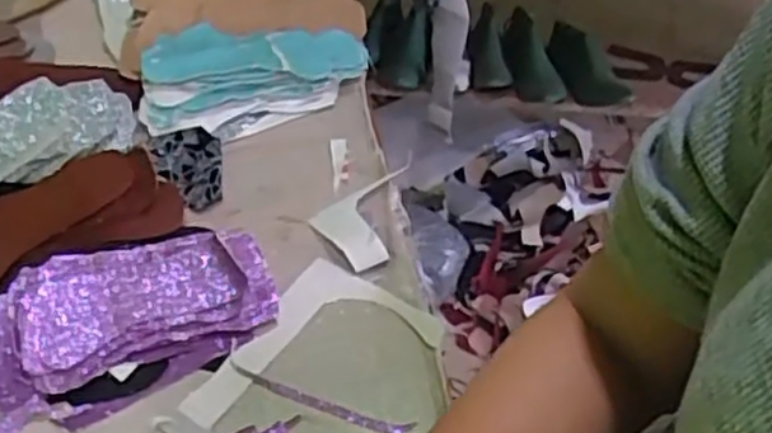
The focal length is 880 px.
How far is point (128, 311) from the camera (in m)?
0.639
